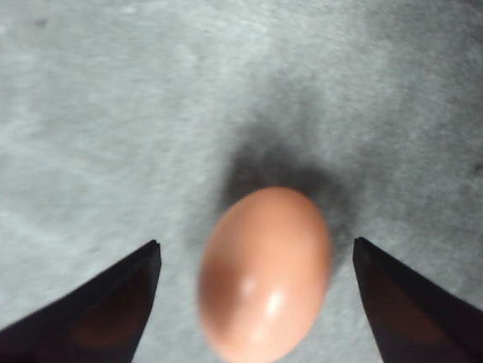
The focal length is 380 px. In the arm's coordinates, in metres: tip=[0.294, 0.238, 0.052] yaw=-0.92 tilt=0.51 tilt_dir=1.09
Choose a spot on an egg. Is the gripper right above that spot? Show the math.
Egg: pixel (267, 265)
Where the gripper would land: (258, 251)
Gap right in the image ≈ 0.004 m
Gap up in the image ≈ -0.003 m
Image right, in the arm's axes = (cos(yaw), sin(yaw)) = (cos(-0.92), sin(-0.92)) = (0.606, -0.796)
Image up, in the arm's axes = (-sin(yaw), cos(yaw)) = (0.796, 0.606)
Move = gap right × image right + gap up × image up = 0.004 × (0.606, -0.796) + (-0.003) × (0.796, 0.606) = (0.000, -0.005) m
New position = tip + move = (0.294, 0.238) + (0.000, -0.005) = (0.294, 0.233) m
Distance to move = √(0.000² + (-0.005)²) = 0.005 m
Lined up (within 0.02 m)? 0.005 < 0.02, so yes
